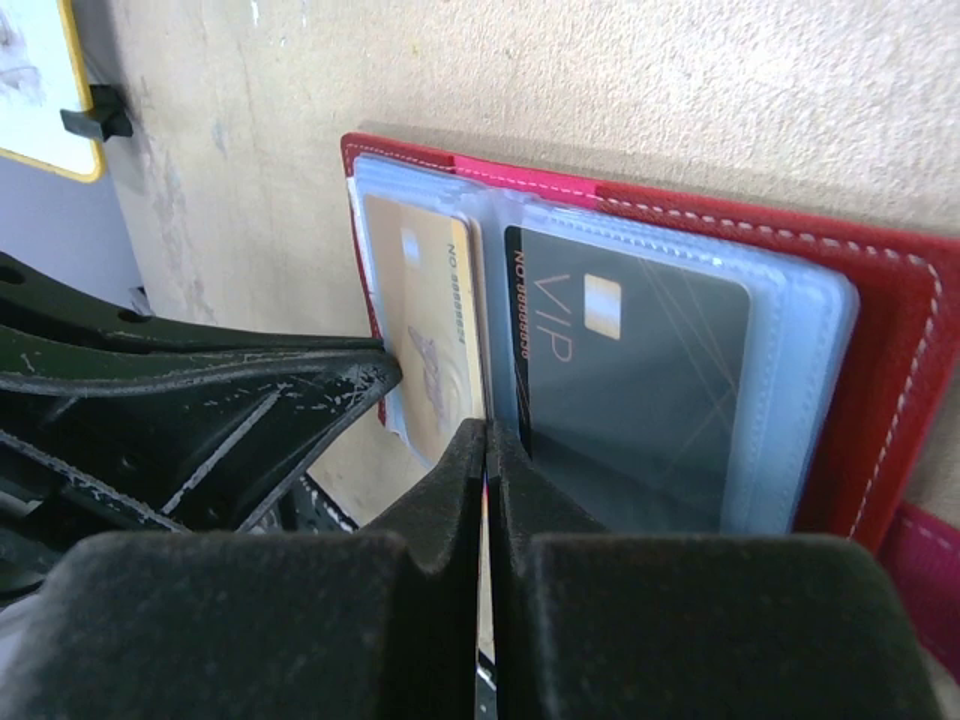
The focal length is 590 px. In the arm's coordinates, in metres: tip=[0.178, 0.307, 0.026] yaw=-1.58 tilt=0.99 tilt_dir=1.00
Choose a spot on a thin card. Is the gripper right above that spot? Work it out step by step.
Thin card: at (627, 344)
Going straight down, the gripper lands at: (528, 413)
Error right in the image ≈ 0.041 m
Error up in the image ≈ 0.036 m
Image right, in the arm's axes = (cos(yaw), sin(yaw)) = (cos(-1.58), sin(-1.58)) = (-0.009, -1.000)
Image up, in the arm's axes = (-sin(yaw), cos(yaw)) = (1.000, -0.009)
Move = error right × image right + error up × image up = 0.041 × (-0.009, -1.000) + 0.036 × (1.000, -0.009) = (0.036, -0.041) m
Goal = tip + move = (0.178, 0.307) + (0.036, -0.041) = (0.214, 0.266) m
Distance to move = √(0.036² + (-0.041)²) = 0.055 m
Lined up (within 0.02 m)? 0.055 ≥ 0.02, so no
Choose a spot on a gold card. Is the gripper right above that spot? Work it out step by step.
Gold card: at (417, 246)
Going straight down, the gripper lands at: (528, 413)
Error right in the image ≈ -0.022 m
Error up in the image ≈ 0.043 m
Image right, in the arm's axes = (cos(yaw), sin(yaw)) = (cos(-1.58), sin(-1.58)) = (-0.009, -1.000)
Image up, in the arm's axes = (-sin(yaw), cos(yaw)) = (1.000, -0.009)
Move = error right × image right + error up × image up = -0.022 × (-0.009, -1.000) + 0.043 × (1.000, -0.009) = (0.043, 0.022) m
Goal = tip + move = (0.178, 0.307) + (0.043, 0.022) = (0.221, 0.329) m
Distance to move = √(0.043² + 0.022²) = 0.048 m
Lined up (within 0.02 m)? 0.048 ≥ 0.02, so no
